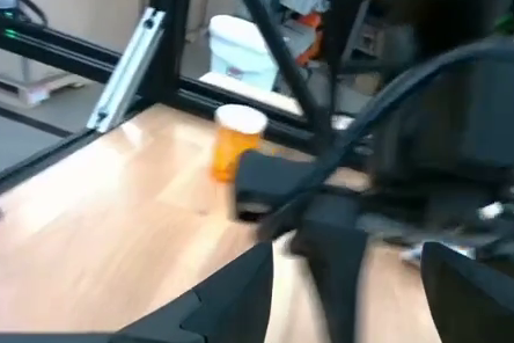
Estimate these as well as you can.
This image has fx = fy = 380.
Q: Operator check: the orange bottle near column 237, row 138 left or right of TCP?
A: left
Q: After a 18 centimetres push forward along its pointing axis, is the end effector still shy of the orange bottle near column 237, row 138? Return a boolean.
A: true
